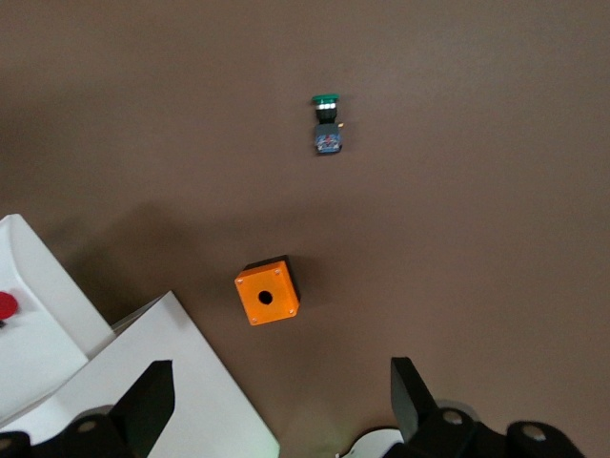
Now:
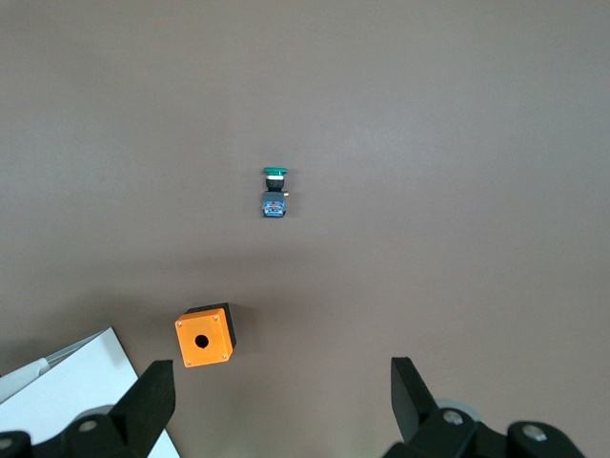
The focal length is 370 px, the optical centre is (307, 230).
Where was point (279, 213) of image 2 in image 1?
[335, 148]
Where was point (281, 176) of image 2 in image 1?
[333, 104]
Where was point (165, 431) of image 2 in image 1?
[239, 388]
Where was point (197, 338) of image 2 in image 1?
[260, 294]
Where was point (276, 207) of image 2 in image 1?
[331, 141]
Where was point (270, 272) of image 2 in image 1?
[330, 216]
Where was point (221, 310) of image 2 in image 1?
[282, 263]
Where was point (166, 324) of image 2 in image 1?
[227, 282]
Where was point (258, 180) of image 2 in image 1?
[308, 112]
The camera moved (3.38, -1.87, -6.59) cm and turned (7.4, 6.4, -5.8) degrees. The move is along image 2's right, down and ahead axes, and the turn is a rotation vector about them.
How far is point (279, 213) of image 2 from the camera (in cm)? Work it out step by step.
In image 1: (335, 148)
Lens distortion: small
Without the rotation = (335, 148) rotated by (-7.4, -6.4, 5.8) degrees = (299, 198)
Disparity in x = 299 - 279 = 20 px
Pixels from centre = 299 - 307 = -8 px
Depth = (focal length · move right - pixels from centre · move ahead) / disparity = (370 · 3.38 - (-8) · (-6.59)) / 20 = (1250.6 - 52.72) / 20 = 1197.88 / 20 = 59.9 cm
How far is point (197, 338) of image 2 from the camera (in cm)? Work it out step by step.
In image 1: (260, 294)
Lens distortion: small
Without the rotation = (260, 294) rotated by (-7.4, -6.4, 5.8) degrees = (206, 339)
Disparity in x = 206 - 197 = 9 px, too small to triangulate
Depth ≈ 59.1 cm
